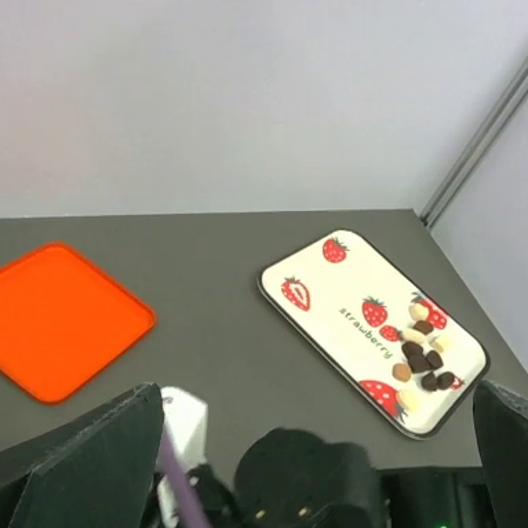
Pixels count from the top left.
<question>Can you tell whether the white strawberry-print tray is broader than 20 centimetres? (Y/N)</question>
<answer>Y</answer>
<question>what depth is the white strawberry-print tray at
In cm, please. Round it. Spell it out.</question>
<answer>eighty-eight centimetres</answer>
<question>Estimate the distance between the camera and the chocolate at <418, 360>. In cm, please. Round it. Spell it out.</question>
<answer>eighty-four centimetres</answer>
